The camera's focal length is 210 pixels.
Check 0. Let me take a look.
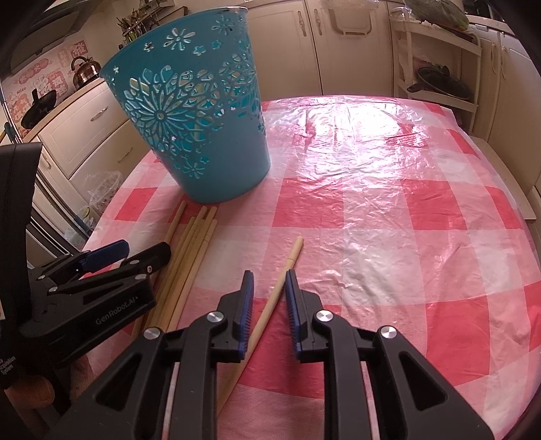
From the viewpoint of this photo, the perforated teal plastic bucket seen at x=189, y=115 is 0.118m away.
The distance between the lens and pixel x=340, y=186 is 0.172m.
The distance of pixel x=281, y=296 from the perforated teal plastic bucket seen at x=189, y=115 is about 0.134m.
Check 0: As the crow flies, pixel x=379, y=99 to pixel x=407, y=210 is 0.242m.
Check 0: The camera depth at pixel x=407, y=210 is 0.140m.
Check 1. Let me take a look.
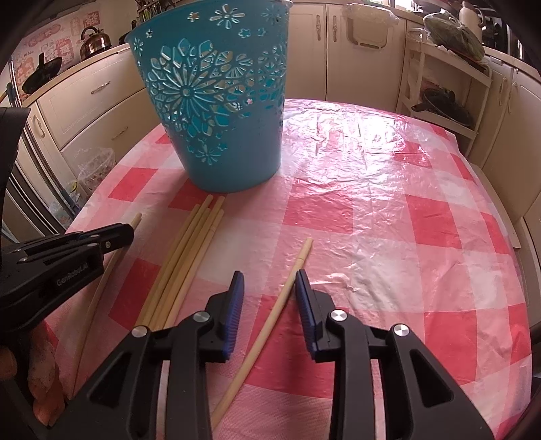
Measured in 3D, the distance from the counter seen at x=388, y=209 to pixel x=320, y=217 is 0.063m.
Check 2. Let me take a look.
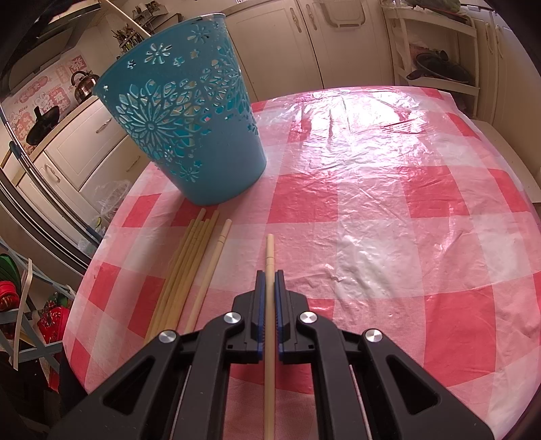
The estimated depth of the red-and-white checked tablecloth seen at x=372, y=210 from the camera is 0.140m.
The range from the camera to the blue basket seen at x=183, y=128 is 0.129m.
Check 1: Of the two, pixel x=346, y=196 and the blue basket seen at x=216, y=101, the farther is pixel x=346, y=196.
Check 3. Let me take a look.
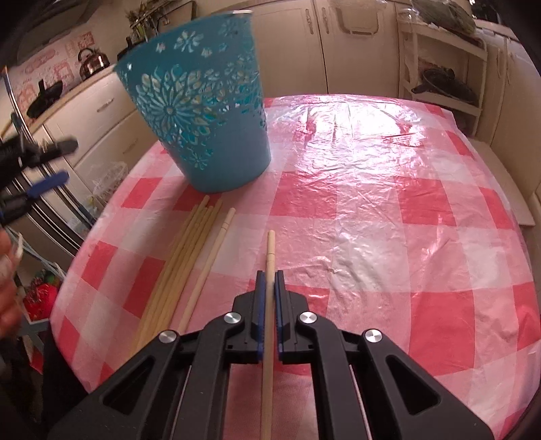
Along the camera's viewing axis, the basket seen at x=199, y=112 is 0.131m out.
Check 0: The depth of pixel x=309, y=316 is 0.084m.
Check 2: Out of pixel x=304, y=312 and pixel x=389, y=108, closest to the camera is pixel x=304, y=312.
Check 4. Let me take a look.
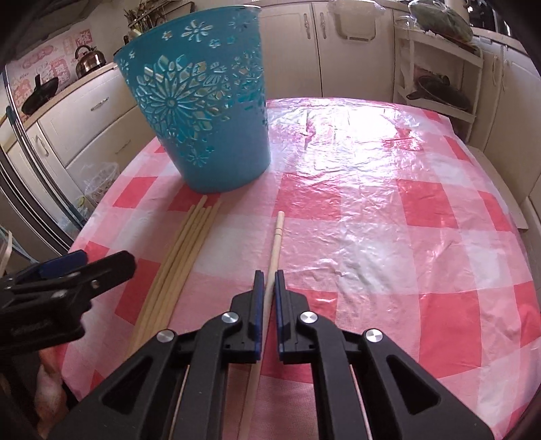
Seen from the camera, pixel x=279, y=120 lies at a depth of 0.274m.
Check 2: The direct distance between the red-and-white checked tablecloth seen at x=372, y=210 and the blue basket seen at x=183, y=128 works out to 0.150m.
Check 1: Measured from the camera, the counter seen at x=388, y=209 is 0.160m away.
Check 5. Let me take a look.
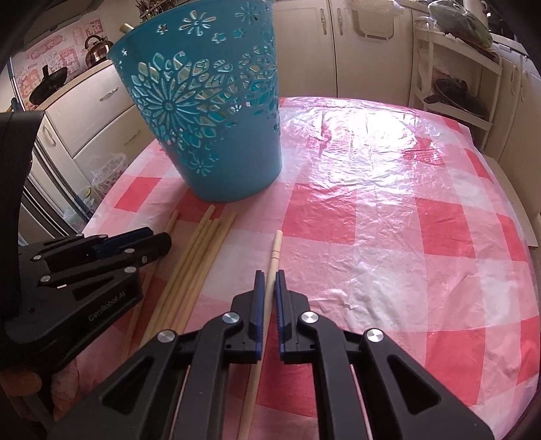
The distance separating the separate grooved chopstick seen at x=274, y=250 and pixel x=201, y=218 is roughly 0.076m.
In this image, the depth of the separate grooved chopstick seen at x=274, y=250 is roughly 0.144m.
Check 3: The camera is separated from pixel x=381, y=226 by 0.144m.
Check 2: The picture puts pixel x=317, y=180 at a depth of 0.174m.
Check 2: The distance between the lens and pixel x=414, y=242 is 0.113m.
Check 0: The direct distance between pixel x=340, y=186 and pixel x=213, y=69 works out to 0.136m.
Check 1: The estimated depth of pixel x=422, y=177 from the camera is 0.183m.
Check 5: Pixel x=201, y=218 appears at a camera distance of 0.177m.
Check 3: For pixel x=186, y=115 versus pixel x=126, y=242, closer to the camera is pixel x=186, y=115.
